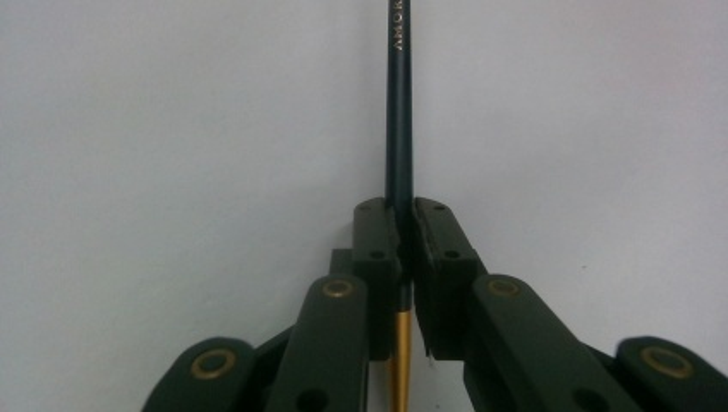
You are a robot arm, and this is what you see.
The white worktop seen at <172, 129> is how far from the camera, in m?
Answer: About 0.113 metres from the camera.
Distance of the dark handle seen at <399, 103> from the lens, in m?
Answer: The depth is 0.089 metres.
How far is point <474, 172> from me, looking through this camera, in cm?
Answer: It's 12.9 centimetres away.
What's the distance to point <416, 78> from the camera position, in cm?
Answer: Looks like 12.8 centimetres.
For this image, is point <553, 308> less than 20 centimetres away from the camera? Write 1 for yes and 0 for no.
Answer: 1
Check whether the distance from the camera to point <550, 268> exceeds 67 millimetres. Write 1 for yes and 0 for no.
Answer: 1
